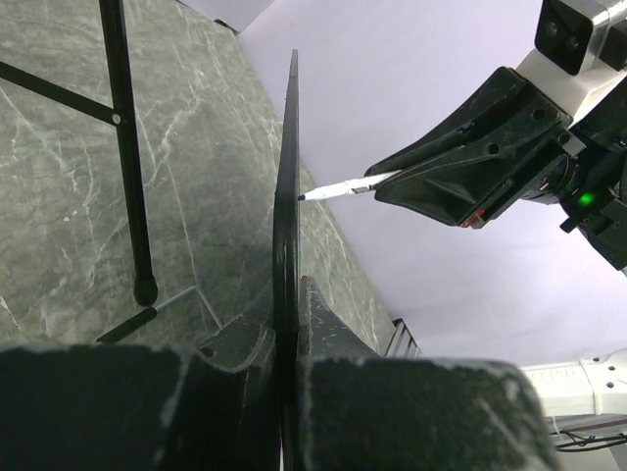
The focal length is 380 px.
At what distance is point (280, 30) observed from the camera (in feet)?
2.579

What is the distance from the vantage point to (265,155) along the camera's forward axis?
0.655 metres

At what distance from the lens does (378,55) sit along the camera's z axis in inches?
28.49

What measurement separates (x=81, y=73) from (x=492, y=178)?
41.1 cm

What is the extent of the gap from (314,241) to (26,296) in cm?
45.1

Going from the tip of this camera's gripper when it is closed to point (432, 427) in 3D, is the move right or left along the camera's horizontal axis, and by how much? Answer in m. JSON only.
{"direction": "right", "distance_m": 0.016}

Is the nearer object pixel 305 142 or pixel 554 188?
pixel 554 188

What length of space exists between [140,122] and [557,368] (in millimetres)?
577

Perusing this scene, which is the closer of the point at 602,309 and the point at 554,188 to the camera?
the point at 554,188

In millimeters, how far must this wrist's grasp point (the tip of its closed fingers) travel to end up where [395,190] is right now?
134

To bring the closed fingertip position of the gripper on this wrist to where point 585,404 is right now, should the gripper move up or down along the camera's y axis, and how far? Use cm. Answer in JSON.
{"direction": "down", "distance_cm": 17.2}

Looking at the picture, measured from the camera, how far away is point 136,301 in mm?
332

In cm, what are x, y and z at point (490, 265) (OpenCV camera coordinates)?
(33.9, 5.2, 72.7)

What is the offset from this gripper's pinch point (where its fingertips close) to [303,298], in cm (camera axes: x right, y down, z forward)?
(0.3, 0.0, -3.6)

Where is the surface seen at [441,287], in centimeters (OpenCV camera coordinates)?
(26.1, 10.0, 77.2)

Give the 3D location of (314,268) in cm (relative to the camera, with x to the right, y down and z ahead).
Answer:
(0.5, 4.9, 62.4)

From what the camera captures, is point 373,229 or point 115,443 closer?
point 115,443

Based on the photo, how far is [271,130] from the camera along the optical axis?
0.724 m

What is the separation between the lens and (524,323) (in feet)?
2.379

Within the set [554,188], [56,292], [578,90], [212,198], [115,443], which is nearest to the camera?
[115,443]

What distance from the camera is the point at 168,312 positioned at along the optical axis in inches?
13.97

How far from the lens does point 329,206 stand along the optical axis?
823mm

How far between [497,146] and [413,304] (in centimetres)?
59.4

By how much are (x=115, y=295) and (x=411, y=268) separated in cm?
59.6

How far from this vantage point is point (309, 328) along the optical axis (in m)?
0.091

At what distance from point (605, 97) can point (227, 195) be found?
16.00 inches

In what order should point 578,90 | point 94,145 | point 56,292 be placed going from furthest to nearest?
point 94,145
point 56,292
point 578,90
